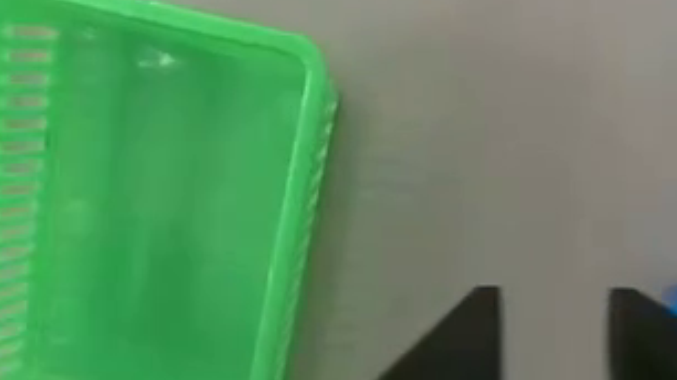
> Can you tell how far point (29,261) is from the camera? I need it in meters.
0.266 m.
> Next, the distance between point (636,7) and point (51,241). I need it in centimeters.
20.8 cm.
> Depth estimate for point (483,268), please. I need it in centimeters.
22.8 cm.
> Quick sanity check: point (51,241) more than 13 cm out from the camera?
Yep.
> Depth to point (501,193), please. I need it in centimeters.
22.2 cm.
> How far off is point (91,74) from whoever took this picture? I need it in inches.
9.9 in.
